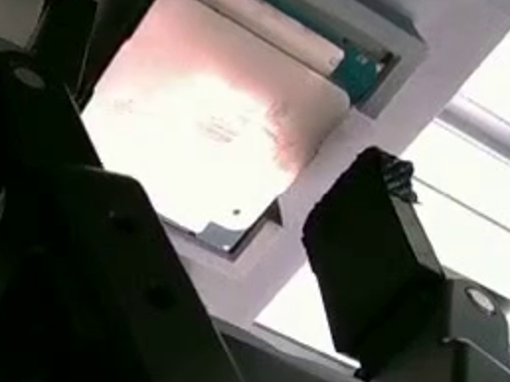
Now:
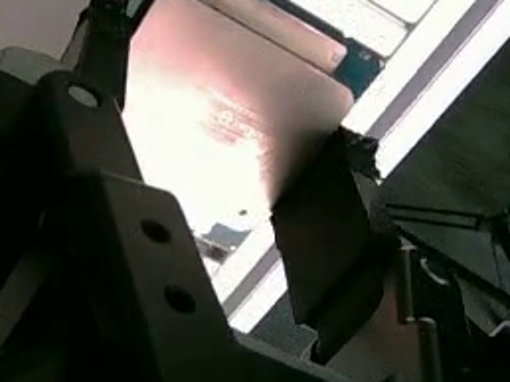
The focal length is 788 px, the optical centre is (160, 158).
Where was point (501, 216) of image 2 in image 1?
out of view
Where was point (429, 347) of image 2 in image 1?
on the gripper
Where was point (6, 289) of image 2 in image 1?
on the gripper
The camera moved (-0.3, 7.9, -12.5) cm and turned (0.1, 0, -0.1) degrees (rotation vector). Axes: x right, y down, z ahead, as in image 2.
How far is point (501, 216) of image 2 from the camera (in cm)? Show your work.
In image 1: out of view, so can't triangulate
Estimated depth ≈ 126.5 cm
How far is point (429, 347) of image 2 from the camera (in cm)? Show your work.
In image 1: it moves with the camera, so can't triangulate
Estimated depth ≈ 9.4 cm
